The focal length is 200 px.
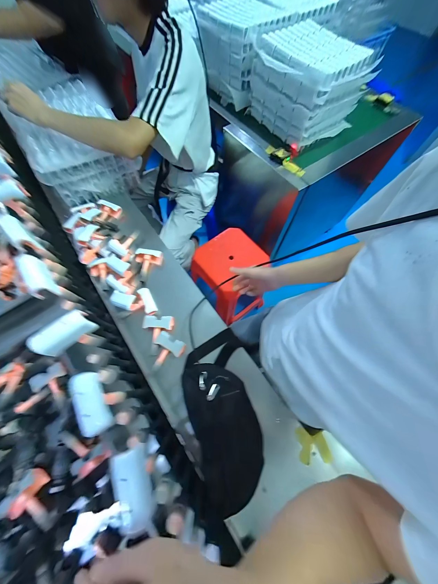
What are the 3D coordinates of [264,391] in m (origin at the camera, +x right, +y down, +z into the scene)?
(0.110, 0.250, 0.498)

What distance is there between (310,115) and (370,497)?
1079mm

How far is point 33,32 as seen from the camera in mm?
824

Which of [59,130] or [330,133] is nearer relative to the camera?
[59,130]

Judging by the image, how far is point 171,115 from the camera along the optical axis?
0.61m

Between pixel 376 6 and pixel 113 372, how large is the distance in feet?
9.16

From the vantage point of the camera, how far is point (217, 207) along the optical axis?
4.559ft

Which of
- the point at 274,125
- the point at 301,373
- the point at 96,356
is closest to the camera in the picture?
the point at 96,356

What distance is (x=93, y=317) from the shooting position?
0.47m

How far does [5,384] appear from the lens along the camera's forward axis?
1.546 feet

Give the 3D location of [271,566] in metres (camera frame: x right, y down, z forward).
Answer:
(0.048, 0.255, 0.180)

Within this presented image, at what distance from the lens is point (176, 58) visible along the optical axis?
57.8cm

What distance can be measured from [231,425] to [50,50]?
158.0 centimetres

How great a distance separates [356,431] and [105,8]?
1106mm

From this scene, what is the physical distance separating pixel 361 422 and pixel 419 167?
0.29 m

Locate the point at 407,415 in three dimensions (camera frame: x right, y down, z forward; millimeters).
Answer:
(179, 120, 195)

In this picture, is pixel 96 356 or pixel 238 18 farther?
pixel 238 18

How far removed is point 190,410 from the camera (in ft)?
1.46

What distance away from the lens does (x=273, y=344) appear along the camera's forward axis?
50.5cm

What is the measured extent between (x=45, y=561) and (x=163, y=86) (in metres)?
1.12

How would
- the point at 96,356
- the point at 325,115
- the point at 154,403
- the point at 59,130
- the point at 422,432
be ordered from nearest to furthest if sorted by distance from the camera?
1. the point at 422,432
2. the point at 96,356
3. the point at 154,403
4. the point at 59,130
5. the point at 325,115

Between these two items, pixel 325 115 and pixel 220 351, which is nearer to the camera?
pixel 220 351

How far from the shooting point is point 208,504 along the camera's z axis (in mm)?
379
